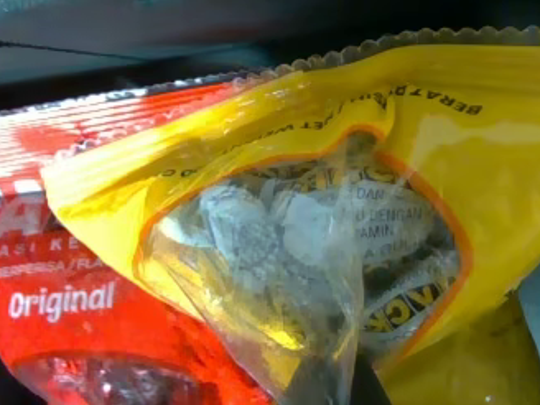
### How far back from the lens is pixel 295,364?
Approximately 82 mm.

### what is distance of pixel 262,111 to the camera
Approximately 96 mm.

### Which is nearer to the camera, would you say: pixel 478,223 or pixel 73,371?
Pixel 478,223.

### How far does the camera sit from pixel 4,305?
Approximately 153 mm.

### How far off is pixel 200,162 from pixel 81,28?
Approximately 35 mm.

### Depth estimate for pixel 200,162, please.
Approximately 102 mm.

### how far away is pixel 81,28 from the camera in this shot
Approximately 107 mm.

